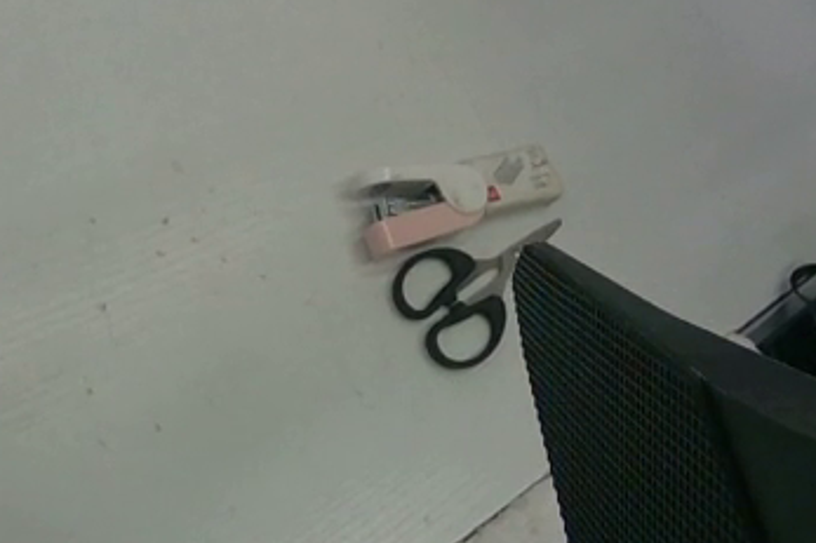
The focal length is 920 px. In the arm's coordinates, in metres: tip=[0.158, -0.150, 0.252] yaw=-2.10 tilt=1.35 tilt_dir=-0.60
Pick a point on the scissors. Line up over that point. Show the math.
Scissors: pixel (462, 266)
Going straight down, the gripper lands at: (62, 511)
Error right in the picture ≈ 0.182 m
Error up in the picture ≈ 0.122 m
Picture right, in the arm's axes = (cos(yaw), sin(yaw)) = (cos(-2.10), sin(-2.10)) = (-0.505, -0.863)
Picture up, in the arm's axes = (-sin(yaw), cos(yaw)) = (0.863, -0.505)
Move = error right · picture right + error up · picture up = 0.182 · (-0.505, -0.863) + 0.122 · (0.863, -0.505) = (0.013, -0.219) m
Target = tip + move = (0.158, -0.150) + (0.013, -0.219) = (0.171, -0.369) m
Distance to move = √(0.013² + (-0.219)²) = 0.219 m
Lined up already (within 0.02 m)? 0.219 ≥ 0.02, so no
